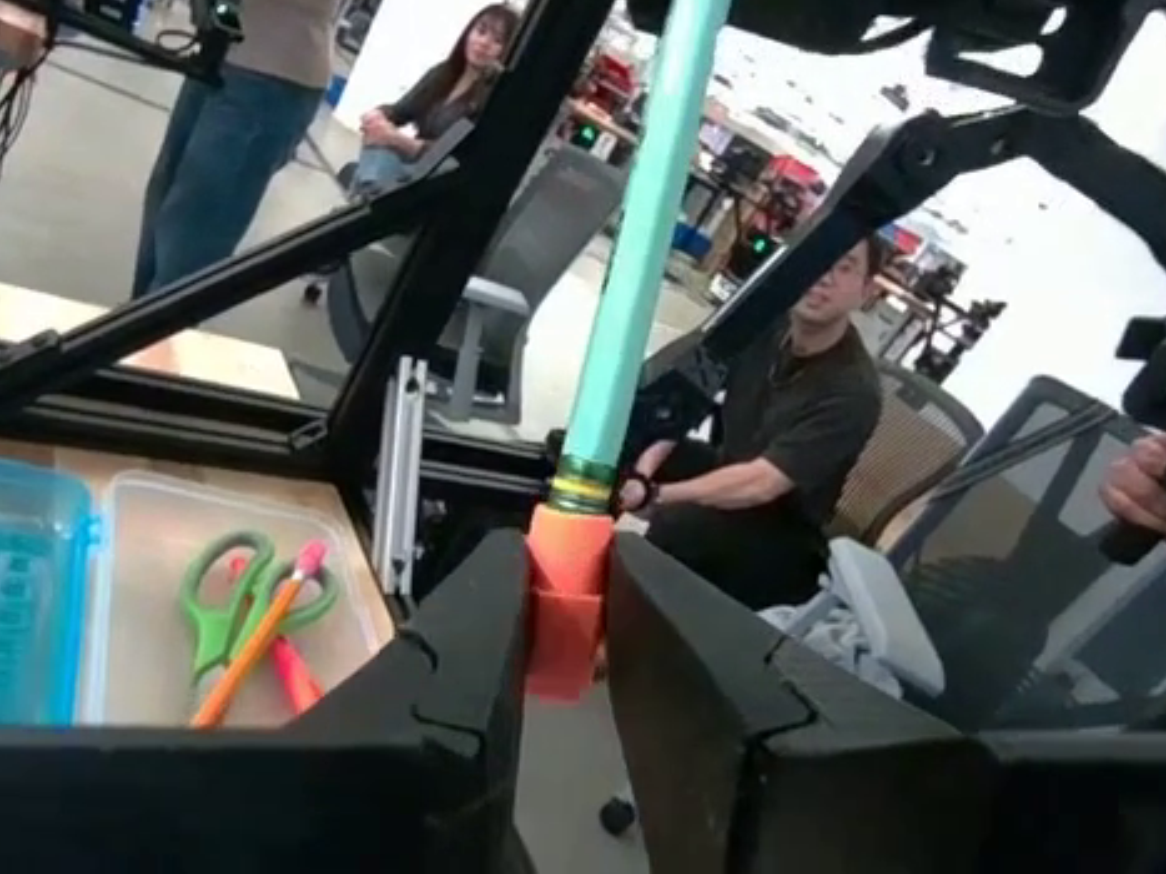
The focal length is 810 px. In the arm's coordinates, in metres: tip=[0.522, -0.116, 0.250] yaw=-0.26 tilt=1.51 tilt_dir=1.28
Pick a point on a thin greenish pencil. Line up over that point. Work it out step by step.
Thin greenish pencil: pixel (637, 273)
Where the gripper would land: (579, 573)
Error right in the image ≈ -0.011 m (measured in the arm's xy plane; from this camera angle, the point appears right of the landing spot)
Error up in the image ≈ 0.013 m
Image right, in the arm's axes = (cos(yaw), sin(yaw)) = (cos(-0.26), sin(-0.26)) = (0.966, -0.257)
Image up, in the arm's axes = (-sin(yaw), cos(yaw)) = (0.257, 0.966)
Move = error right × image right + error up × image up = -0.011 × (0.966, -0.257) + 0.013 × (0.257, 0.966) = (-0.007, 0.015) m
Target = tip + move = (0.522, -0.116) + (-0.007, 0.015) = (0.515, -0.101) m
Length of the move = √((-0.007)² + 0.015²) = 0.017 m
Lined up before the move (within 0.02 m)? 0.017 < 0.02, so yes
